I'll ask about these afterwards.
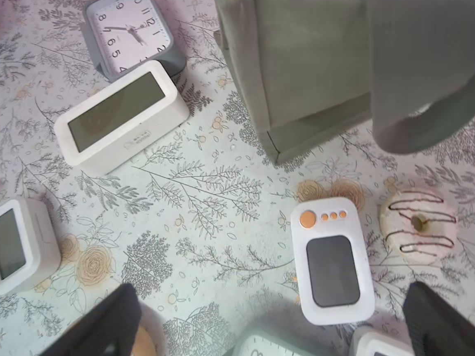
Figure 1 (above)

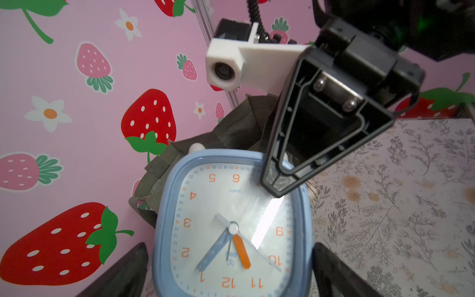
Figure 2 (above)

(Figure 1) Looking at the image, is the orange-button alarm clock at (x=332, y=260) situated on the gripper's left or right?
I'd say right.
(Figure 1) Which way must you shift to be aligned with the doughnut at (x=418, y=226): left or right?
right
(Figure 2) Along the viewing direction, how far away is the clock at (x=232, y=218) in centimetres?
Approximately 10.7 centimeters.
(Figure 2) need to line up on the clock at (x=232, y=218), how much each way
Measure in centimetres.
Roughly 0.0 centimeters left and 0.5 centimeters up.
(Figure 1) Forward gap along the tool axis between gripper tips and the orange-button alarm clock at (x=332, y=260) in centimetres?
Looks like 12.1 centimeters.
